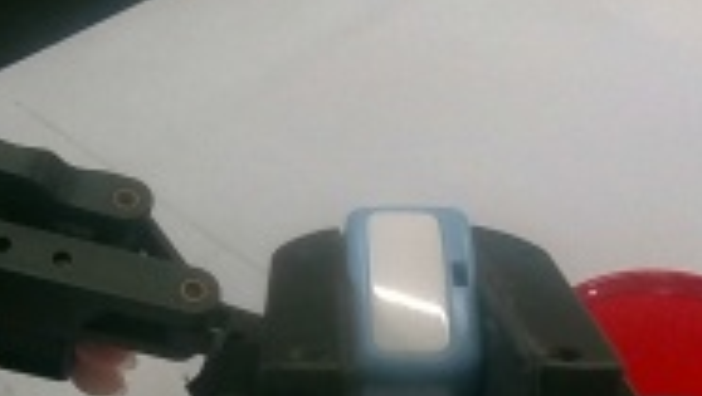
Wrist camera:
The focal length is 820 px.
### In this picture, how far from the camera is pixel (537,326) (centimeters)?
roughly 8.0 cm

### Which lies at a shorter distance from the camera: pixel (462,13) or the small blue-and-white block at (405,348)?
the small blue-and-white block at (405,348)

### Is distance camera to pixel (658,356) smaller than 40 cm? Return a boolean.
true

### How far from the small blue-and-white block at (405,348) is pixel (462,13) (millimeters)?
roughly 370 mm

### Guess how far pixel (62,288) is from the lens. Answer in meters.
roughly 0.136 m

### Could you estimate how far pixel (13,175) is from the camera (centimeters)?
roughly 14.0 cm

